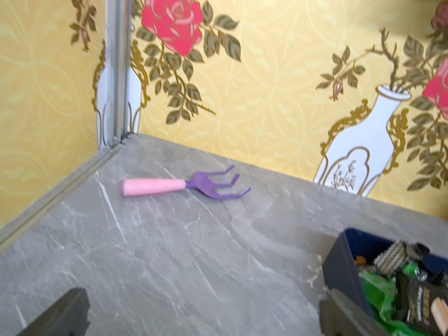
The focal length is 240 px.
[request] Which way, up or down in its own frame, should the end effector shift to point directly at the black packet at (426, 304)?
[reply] down
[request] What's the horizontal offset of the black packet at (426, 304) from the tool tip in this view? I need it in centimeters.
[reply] 21.6 to the right
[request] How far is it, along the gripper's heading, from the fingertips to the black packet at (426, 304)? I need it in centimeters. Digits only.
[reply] 8.8
